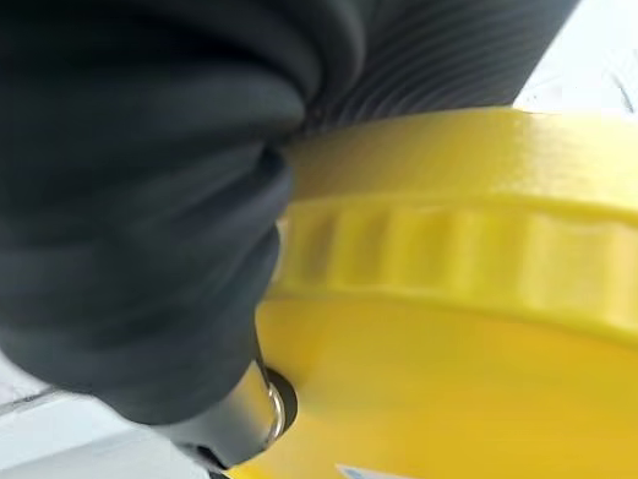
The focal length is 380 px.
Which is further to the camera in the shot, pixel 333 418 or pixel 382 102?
pixel 333 418

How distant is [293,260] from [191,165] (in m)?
0.032

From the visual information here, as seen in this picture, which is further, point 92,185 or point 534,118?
point 534,118

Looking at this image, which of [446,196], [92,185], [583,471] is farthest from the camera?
[583,471]

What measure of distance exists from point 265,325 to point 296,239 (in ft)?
0.089

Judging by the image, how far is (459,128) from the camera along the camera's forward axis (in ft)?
0.253

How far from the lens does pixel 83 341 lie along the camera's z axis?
60mm

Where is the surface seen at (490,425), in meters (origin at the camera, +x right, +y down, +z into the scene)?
(0.041, 0.045, 0.094)

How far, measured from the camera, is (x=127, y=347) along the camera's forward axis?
63 millimetres

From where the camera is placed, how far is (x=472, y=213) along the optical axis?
6.7 centimetres

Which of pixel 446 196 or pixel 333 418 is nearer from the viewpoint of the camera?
pixel 446 196

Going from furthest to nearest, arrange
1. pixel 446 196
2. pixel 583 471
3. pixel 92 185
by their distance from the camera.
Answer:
pixel 583 471
pixel 446 196
pixel 92 185

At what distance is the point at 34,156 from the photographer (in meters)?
0.045

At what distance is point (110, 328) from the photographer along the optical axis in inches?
2.36

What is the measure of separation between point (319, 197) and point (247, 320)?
0.093 ft

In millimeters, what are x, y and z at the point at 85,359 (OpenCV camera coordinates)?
(-38, 20, 62)

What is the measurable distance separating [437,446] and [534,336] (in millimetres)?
60

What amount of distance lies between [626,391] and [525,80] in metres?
0.069

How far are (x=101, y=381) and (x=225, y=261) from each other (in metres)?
0.031

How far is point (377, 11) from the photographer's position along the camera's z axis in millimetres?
63

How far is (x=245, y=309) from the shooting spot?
2.89 inches

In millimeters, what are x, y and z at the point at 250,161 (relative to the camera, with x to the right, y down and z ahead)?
(-11, -13, 63)

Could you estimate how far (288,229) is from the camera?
0.080 metres
